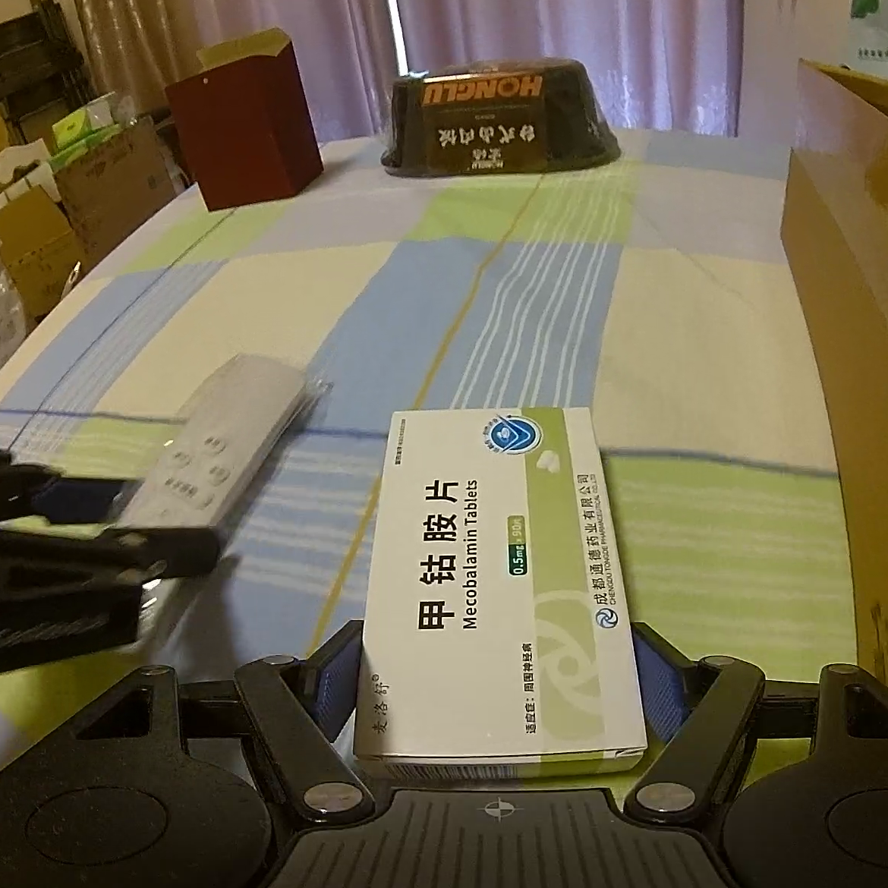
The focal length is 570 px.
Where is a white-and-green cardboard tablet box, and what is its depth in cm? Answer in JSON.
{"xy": [498, 666], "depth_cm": 12.3}
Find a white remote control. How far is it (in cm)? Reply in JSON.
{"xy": [240, 409], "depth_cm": 22.8}
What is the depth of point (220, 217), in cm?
43.9
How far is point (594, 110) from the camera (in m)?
0.392
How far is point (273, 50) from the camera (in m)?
0.345
